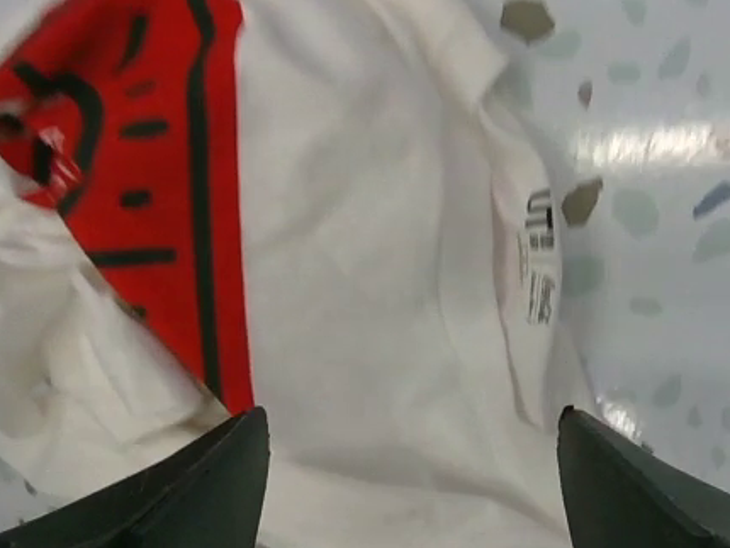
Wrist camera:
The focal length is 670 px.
Straight-line distance, gripper fingertips to the white cloth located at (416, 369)? A rough figure will do. Spell it out.
Five inches
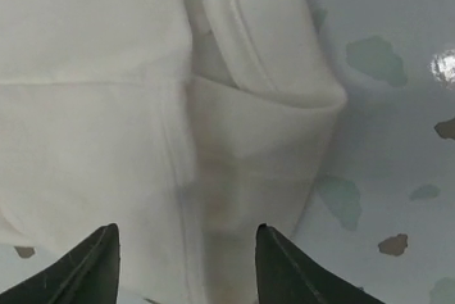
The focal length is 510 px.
Straight-line distance, gripper fingertips to the white cloth located at (28, 87)? A rough figure will do. Spell it out.
Three inches
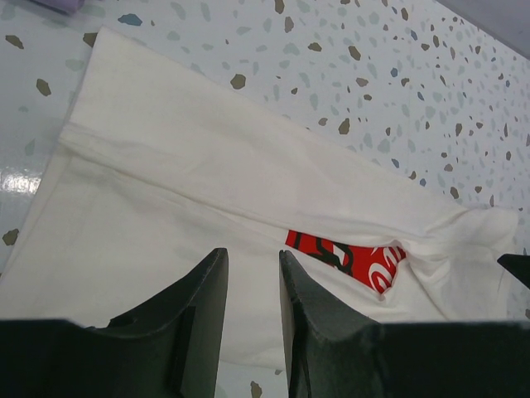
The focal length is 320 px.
Straight-line distance, gripper fingertips to the white cloth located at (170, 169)? A rough figure will do. Spell it out.
Seven inches
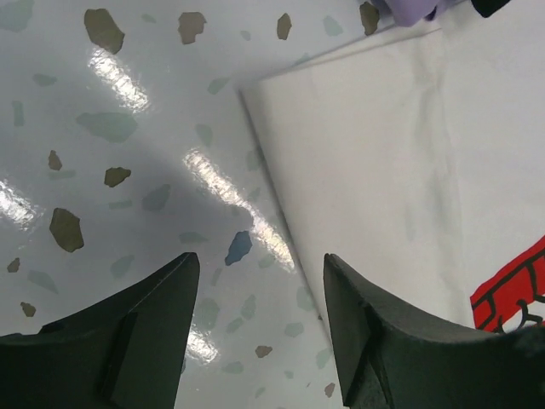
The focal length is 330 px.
Straight-line distance, gripper fingertips to the white cloth located at (404, 118)? A rough figure will do. Spell it out.
Six inches
